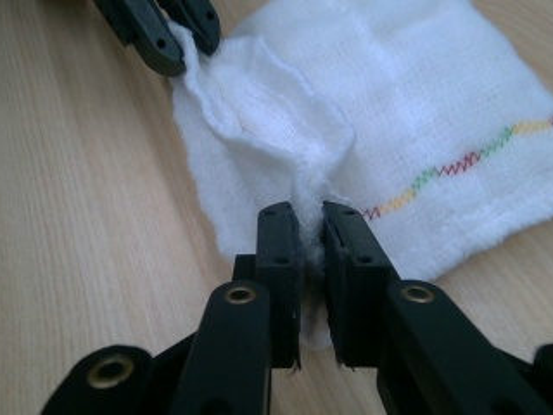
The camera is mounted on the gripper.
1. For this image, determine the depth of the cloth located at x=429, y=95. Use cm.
12 cm.
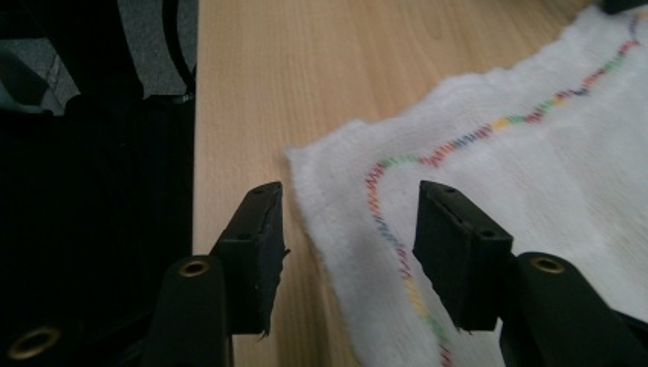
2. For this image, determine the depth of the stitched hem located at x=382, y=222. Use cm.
13 cm.
